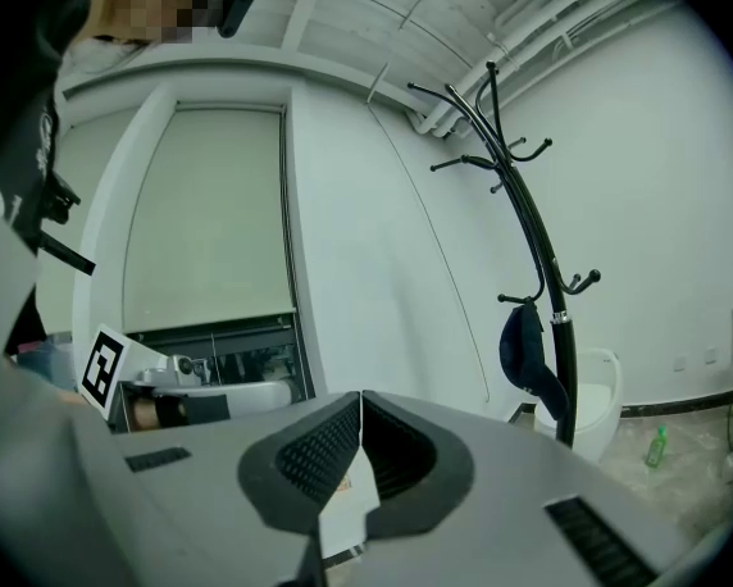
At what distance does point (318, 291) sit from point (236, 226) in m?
0.52

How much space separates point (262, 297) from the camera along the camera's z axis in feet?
2.49

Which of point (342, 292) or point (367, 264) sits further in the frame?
point (367, 264)

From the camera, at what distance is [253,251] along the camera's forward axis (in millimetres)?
774

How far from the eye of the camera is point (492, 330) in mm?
1218

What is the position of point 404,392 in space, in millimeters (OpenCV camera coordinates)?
(165, 427, 773)

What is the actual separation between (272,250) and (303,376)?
0.59 m

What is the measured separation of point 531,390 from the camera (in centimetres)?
35.8

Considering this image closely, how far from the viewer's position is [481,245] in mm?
1387

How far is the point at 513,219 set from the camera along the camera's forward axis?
1281 millimetres

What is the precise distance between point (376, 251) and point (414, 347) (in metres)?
0.47

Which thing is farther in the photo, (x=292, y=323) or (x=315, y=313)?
(x=292, y=323)

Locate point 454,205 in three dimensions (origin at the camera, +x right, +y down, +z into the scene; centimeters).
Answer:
(65.7, -65.6, 132.0)

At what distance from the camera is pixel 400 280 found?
896 mm

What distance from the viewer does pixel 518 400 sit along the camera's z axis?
128.8 cm

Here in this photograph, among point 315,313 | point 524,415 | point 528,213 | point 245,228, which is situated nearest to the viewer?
point 528,213

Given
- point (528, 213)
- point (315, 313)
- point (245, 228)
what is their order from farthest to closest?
point (245, 228) → point (315, 313) → point (528, 213)

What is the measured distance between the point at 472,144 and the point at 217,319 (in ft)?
7.46

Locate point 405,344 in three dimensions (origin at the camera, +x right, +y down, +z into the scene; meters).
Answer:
(0.173, 0.223, 0.831)

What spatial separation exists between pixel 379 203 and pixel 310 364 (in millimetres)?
836

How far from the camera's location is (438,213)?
118.4cm

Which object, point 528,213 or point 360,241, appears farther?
point 360,241

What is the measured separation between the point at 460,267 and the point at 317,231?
0.90 m
